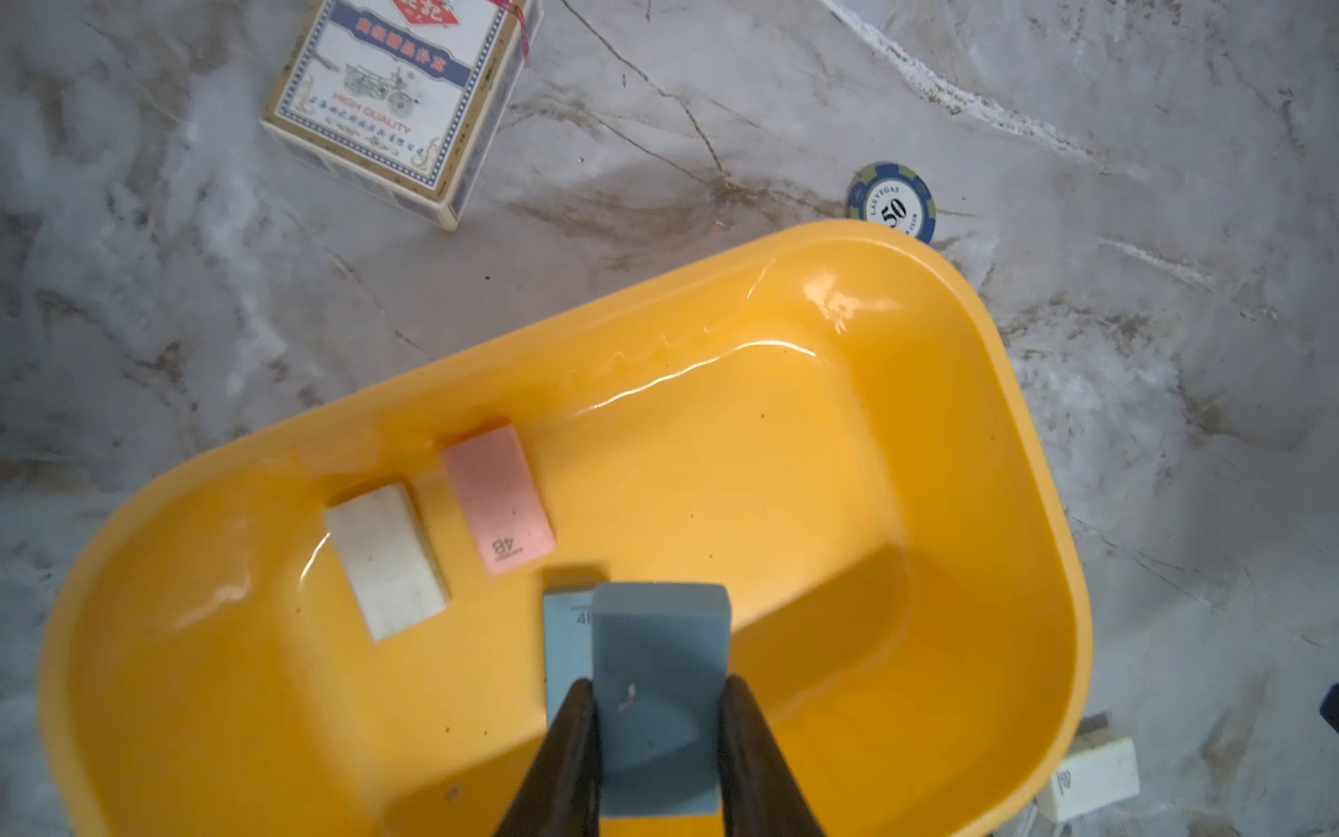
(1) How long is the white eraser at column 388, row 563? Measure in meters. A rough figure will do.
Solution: In the real world, the longest dimension of the white eraser at column 388, row 563 is about 0.04m.
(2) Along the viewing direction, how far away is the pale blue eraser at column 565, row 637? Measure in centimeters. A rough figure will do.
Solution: The pale blue eraser at column 565, row 637 appears at a camera distance of 16cm.
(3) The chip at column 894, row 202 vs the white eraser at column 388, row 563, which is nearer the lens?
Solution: Checking the chip at column 894, row 202 against the white eraser at column 388, row 563, the one with less depth is the white eraser.
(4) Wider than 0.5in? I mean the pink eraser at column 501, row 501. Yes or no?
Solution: yes
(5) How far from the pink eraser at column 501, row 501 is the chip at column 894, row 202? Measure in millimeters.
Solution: The 3D distance between the chip at column 894, row 202 and the pink eraser at column 501, row 501 comes to 190mm.
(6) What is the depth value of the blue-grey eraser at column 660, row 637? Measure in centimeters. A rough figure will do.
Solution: In camera coordinates, the blue-grey eraser at column 660, row 637 has a depth of 8cm.
